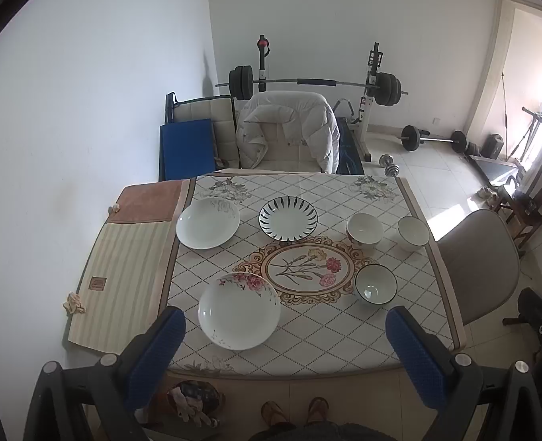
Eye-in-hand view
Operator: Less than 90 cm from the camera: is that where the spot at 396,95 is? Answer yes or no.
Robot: No
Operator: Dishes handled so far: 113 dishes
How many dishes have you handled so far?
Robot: 113 dishes
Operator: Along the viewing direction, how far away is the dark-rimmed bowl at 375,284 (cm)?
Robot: Around 60.7 cm
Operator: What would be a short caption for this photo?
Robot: Dishes on a table near gym equipment
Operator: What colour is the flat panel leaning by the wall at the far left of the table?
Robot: The panel is blue.
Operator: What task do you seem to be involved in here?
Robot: Arranging or clearing dishes on a table
